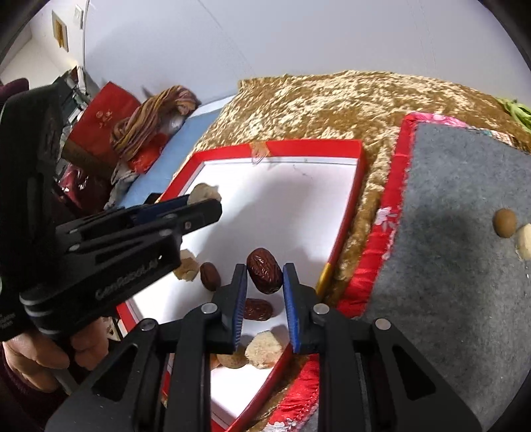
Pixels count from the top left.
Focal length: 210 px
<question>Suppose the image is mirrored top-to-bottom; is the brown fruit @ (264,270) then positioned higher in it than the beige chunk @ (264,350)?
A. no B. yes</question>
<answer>A. no</answer>
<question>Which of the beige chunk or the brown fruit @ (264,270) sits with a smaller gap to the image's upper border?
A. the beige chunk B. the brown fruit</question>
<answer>B. the brown fruit</answer>
